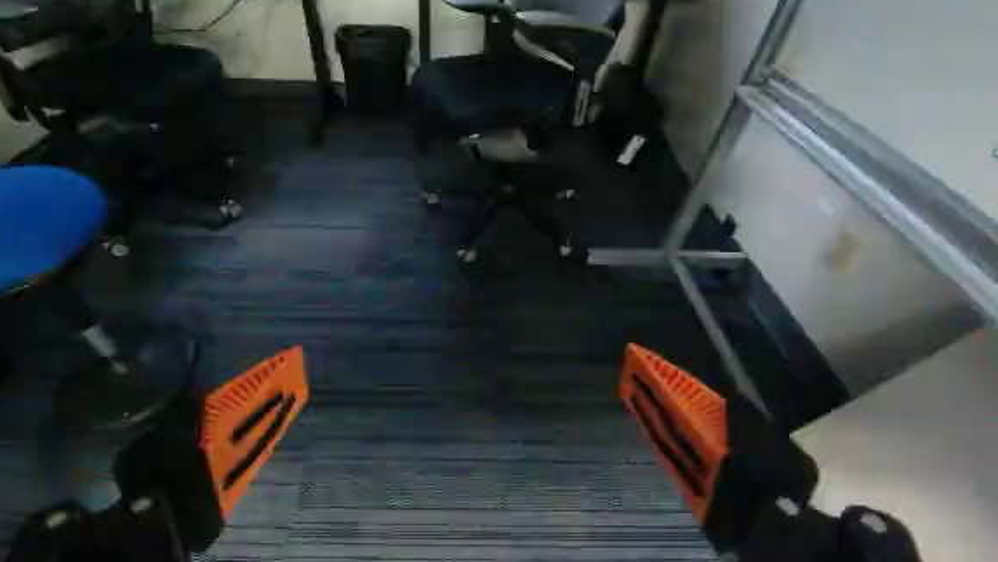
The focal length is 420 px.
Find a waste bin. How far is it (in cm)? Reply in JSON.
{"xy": [374, 49], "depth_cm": 206.2}
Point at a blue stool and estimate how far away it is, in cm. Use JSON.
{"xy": [2, 232], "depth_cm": 68.0}
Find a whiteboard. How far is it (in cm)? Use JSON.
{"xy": [891, 40], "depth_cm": 67.5}
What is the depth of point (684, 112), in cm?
185.0
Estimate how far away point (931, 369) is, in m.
0.744
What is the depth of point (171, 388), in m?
1.006
